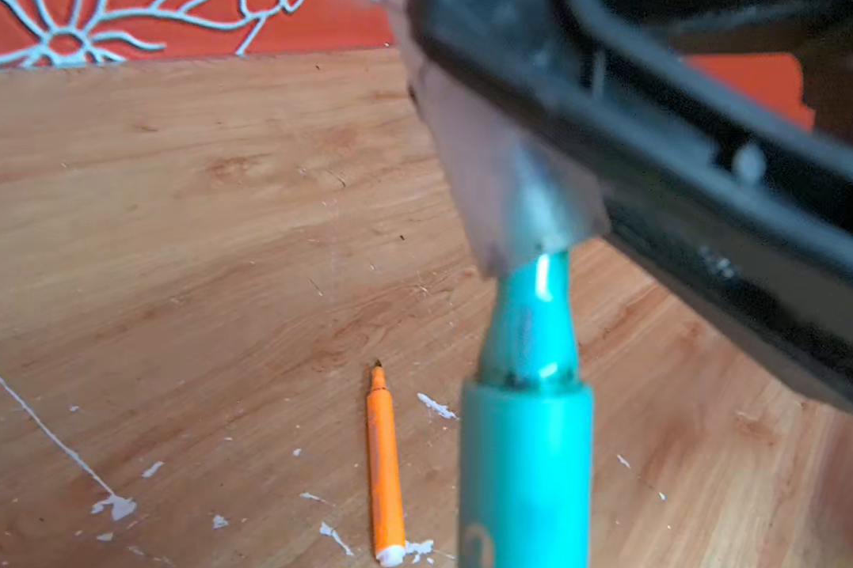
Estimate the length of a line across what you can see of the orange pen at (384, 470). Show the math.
Real span ≈ 12.1 cm
Endpoints: (377, 362), (391, 567)
Span in pixels = √((391 − 377)² + (567 − 362)²) = 205 px
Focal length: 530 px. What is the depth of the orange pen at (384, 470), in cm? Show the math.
Depth = focal length × real span / span in pixels = 530 × 12.1 / 205 = 31.3 cm
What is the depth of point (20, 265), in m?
0.31
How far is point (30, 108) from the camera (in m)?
0.40
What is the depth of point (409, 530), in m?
0.30
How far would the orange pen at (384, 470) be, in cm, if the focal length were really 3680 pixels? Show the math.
Depth = focal length × real span / span in pixels = 3680 × 12.1 / 205 = 217.2 cm
